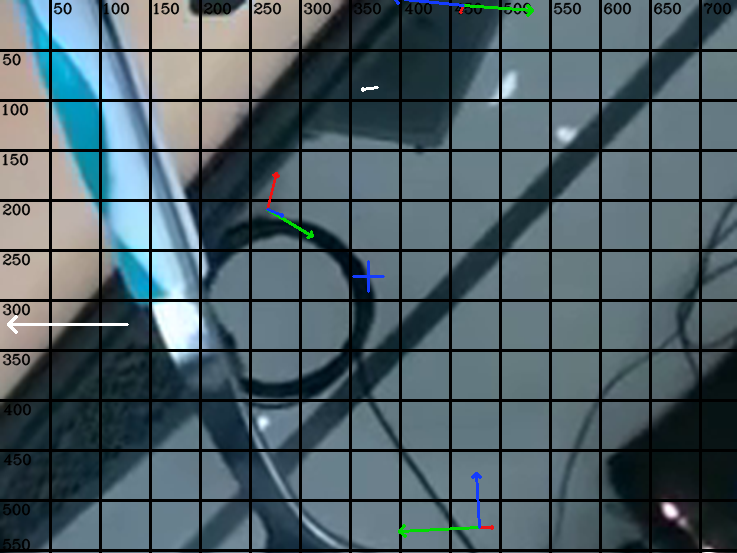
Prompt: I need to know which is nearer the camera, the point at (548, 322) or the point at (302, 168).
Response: The point at (302, 168).

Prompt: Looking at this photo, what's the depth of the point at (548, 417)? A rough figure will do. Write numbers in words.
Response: Two hundred thirty-two centimetres.

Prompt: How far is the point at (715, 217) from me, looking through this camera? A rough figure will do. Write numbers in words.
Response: Two hundred fifteen centimetres.

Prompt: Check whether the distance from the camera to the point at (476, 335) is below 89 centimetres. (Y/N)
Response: N.

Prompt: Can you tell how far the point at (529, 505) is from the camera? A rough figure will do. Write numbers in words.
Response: Two hundred forty-nine centimetres.

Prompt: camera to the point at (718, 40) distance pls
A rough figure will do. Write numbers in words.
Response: One hundred eighty-six centimetres.

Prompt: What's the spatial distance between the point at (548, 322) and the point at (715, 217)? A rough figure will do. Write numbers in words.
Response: Thirty-seven centimetres.

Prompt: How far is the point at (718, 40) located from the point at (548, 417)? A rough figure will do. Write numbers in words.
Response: Eighty-five centimetres.

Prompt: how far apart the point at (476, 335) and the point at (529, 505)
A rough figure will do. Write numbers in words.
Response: Sixty-one centimetres.

